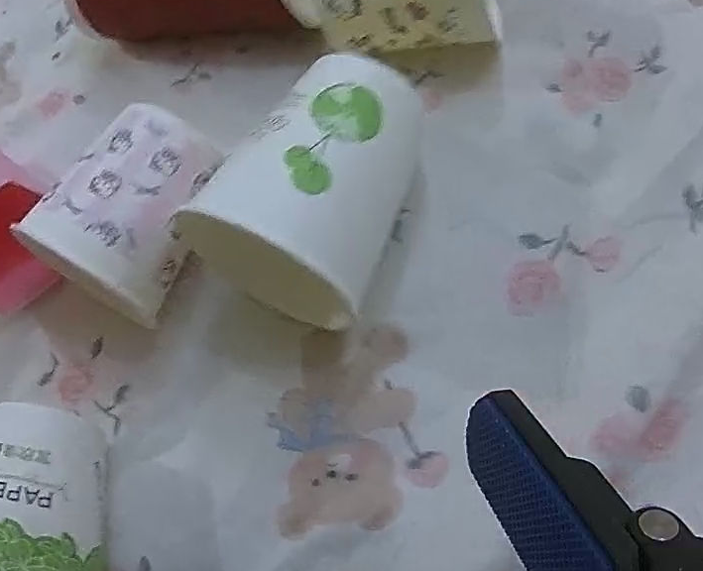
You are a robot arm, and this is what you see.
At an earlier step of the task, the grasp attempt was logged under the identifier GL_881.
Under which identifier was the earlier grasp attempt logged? GL_881
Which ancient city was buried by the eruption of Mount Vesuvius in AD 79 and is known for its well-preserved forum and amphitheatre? Pompeii
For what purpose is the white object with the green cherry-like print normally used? Holding drinks
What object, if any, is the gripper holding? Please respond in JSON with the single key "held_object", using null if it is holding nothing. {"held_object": null}
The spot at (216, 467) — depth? Roughly 0.220 m from the viewpoint.
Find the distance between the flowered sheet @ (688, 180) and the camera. 0.205 m or so.
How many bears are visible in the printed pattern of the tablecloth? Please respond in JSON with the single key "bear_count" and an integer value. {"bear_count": 1}
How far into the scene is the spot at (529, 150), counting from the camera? Around 0.232 m.
